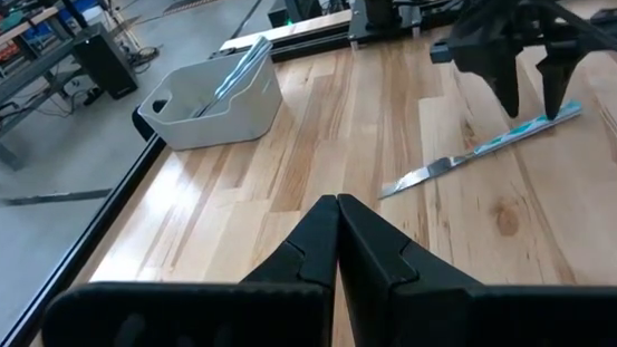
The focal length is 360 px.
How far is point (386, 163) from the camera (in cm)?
40.9
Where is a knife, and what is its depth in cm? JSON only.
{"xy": [444, 164], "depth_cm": 37.9}
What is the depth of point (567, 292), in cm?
3.5
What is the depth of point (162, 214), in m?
0.469
